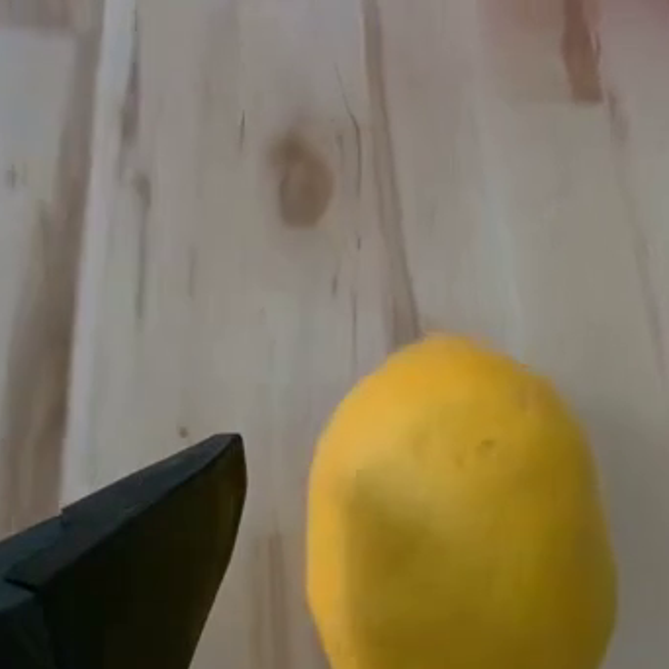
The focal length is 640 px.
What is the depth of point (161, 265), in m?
0.191
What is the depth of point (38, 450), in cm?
16.9
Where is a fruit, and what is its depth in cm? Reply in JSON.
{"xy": [458, 517], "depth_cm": 11.7}
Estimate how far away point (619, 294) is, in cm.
21.5
